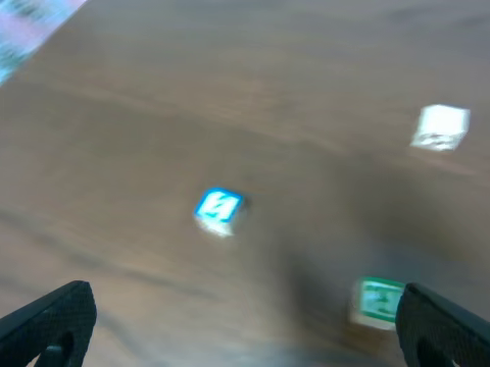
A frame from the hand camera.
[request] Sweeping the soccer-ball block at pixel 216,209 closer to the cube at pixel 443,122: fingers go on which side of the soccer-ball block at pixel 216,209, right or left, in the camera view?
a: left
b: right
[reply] a
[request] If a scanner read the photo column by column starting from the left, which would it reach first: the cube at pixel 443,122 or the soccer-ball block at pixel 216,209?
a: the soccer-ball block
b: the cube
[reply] a
